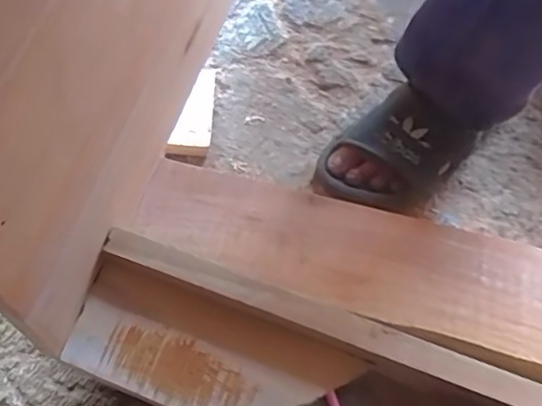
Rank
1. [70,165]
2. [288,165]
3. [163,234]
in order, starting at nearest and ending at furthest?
1. [70,165]
2. [163,234]
3. [288,165]

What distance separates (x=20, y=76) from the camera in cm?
29.7

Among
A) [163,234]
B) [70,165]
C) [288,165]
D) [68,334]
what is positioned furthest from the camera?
[288,165]

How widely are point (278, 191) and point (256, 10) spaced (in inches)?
12.73

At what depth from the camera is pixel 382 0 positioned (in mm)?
889

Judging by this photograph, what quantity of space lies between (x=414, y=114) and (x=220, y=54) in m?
0.259

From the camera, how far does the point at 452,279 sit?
633 mm

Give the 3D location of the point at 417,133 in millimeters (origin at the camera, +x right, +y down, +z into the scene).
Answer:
(160, -79, 731)

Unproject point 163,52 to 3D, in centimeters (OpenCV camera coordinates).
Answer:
(-9.9, -13.6, 53.8)

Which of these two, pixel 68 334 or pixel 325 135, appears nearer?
pixel 68 334

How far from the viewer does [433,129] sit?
2.409ft

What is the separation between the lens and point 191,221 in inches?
24.44

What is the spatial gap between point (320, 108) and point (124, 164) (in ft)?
1.152

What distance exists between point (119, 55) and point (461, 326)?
0.409 metres

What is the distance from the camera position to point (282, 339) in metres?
0.568

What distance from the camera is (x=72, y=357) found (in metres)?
0.514

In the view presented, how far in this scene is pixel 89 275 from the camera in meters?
0.529

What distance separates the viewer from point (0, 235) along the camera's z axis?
33.1 cm

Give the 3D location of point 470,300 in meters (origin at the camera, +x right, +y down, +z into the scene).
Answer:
(0.186, 0.093, 0.627)

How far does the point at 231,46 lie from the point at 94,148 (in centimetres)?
42.3

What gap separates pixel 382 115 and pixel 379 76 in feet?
0.347

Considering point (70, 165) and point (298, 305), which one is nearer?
point (70, 165)
